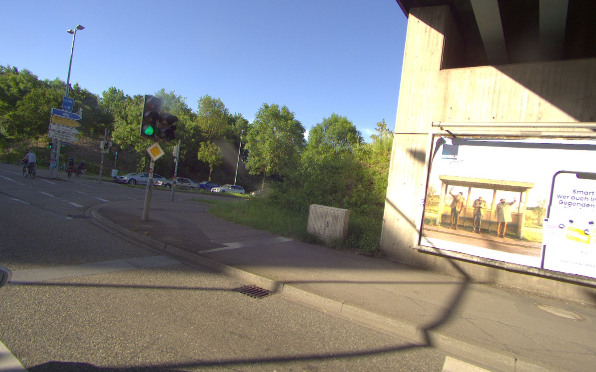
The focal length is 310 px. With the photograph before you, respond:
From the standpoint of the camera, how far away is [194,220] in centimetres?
1011

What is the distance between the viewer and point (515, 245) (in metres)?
6.24

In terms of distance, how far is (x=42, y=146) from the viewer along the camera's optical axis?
42.7 meters

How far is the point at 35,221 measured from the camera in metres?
7.37

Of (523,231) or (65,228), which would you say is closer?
(523,231)

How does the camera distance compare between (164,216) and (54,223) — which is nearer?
(54,223)

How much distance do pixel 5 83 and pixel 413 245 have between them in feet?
229

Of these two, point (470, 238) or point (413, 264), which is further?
point (413, 264)

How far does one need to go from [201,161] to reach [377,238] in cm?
5148

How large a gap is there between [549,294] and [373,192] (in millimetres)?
5608

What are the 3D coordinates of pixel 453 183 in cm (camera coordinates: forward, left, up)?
(688, -345, 23)

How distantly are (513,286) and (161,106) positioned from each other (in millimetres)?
67426

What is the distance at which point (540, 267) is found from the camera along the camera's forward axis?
6.04 metres

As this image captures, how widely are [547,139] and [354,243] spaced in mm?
4686

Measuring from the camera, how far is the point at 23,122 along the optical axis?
40.5 m

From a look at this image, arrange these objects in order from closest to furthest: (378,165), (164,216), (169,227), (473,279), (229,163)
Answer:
(473,279) < (169,227) < (164,216) < (378,165) < (229,163)

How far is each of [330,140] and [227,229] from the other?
2430 centimetres

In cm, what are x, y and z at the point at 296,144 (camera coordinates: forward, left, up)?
(2525, 20, 394)

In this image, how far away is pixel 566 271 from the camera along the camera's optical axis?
5.84 meters

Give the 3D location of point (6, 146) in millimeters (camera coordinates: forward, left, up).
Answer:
(39982, 38222, 6009)

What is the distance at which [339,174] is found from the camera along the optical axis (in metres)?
13.9

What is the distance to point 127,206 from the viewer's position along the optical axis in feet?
41.4

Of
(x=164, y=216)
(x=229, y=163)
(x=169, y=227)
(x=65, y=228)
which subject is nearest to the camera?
(x=65, y=228)
